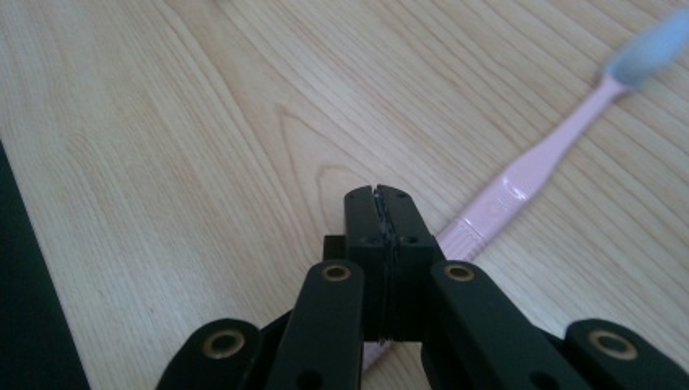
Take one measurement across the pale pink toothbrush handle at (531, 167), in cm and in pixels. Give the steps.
True size ≈ 1.0 cm
Endpoints: (521, 157), (544, 180)
Size in the image = √((544 - 521)² + (180 - 157)²) = 33 px
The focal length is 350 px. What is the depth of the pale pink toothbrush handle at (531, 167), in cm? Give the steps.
Distance from the camera = focal length · true size / size in the image = 350 · 1.0 / 33 = 10.6 cm
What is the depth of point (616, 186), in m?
0.112
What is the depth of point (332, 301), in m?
0.062
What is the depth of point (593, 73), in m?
0.126
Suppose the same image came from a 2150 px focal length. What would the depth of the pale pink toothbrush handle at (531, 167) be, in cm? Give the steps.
Distance from the camera = focal length · true size / size in the image = 2150 · 1.0 / 33 = 65.2 cm
